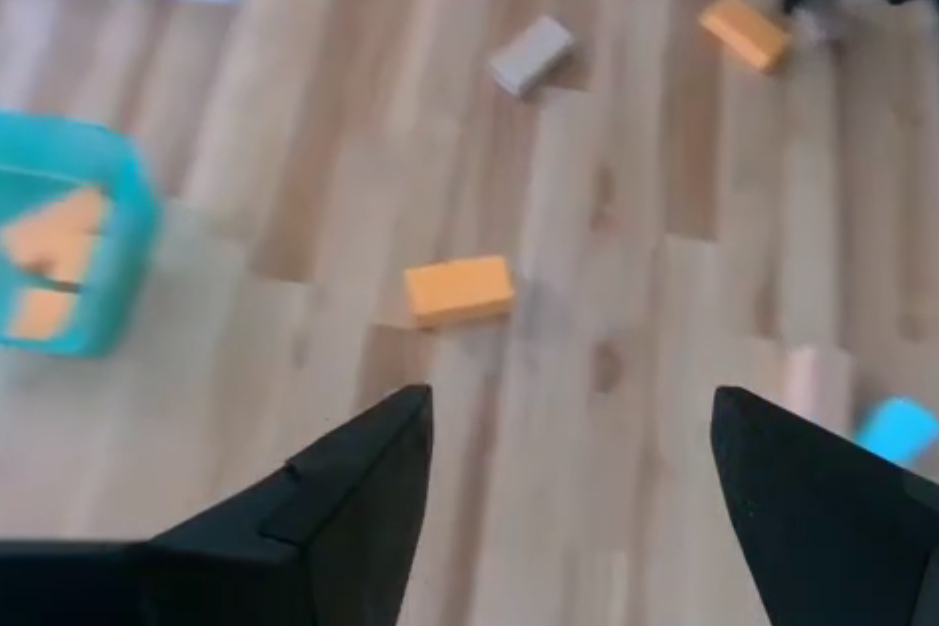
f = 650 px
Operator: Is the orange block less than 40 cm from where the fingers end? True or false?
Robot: true
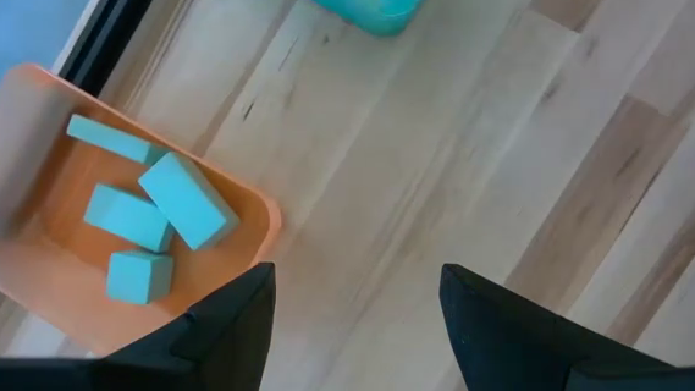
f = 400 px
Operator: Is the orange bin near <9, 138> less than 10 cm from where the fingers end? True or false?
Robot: false
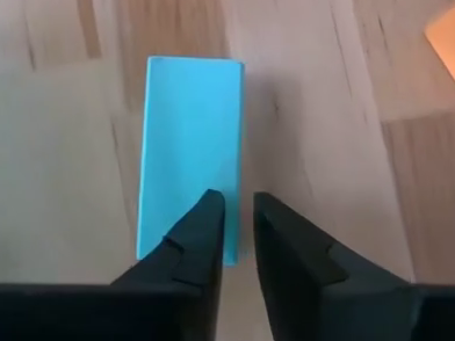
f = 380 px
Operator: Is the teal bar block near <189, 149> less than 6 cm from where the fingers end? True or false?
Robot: true
